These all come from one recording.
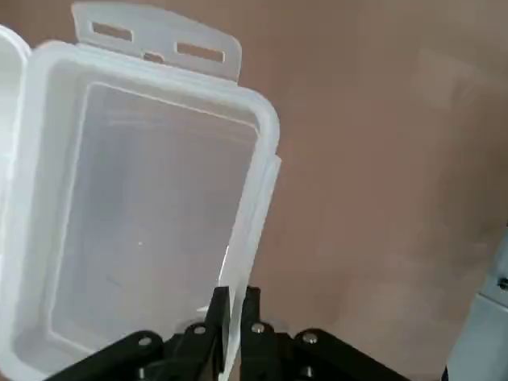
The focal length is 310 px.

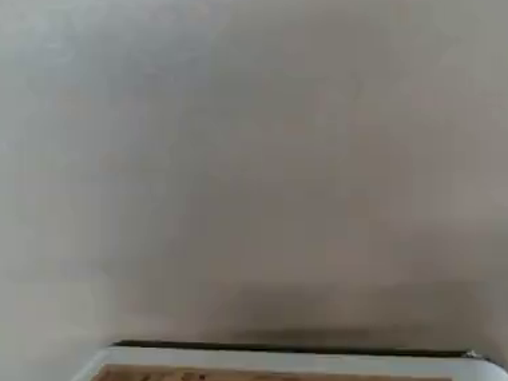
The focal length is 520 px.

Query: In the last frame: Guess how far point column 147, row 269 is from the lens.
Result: 237 millimetres
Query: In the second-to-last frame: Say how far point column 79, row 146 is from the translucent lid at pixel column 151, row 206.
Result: 60 millimetres
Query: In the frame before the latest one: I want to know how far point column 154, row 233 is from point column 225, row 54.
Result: 148 millimetres
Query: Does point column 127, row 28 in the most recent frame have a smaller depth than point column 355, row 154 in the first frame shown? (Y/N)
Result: Y
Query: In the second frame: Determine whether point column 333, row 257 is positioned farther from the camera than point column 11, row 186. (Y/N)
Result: N
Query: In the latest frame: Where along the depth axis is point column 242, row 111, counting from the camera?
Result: 196 millimetres
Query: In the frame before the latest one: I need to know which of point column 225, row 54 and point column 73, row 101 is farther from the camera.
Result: point column 225, row 54
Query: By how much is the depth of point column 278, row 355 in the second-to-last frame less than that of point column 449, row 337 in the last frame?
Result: 114 millimetres
